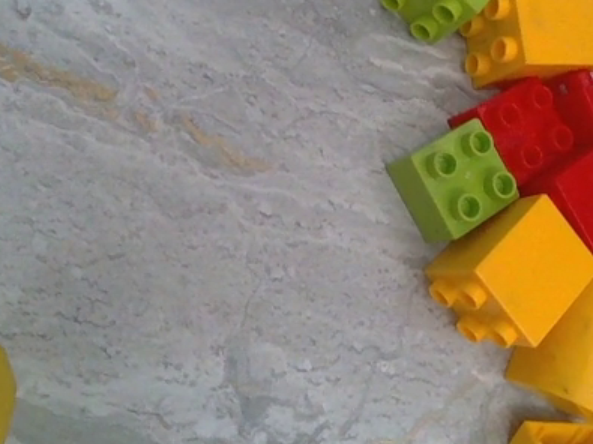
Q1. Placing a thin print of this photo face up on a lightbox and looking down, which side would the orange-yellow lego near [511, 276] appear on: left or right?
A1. right

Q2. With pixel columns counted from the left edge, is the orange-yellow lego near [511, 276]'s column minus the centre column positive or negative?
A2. positive

